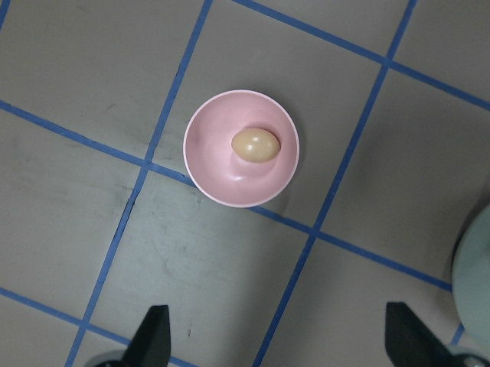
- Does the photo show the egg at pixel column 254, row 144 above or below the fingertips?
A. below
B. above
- B.
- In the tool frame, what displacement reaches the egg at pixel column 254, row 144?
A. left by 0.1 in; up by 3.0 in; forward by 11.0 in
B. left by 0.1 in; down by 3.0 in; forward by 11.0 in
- A.
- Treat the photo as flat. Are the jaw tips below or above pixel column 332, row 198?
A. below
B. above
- A.
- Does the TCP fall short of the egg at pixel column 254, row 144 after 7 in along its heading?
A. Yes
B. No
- A.
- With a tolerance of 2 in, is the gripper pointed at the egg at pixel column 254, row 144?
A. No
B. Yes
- A.
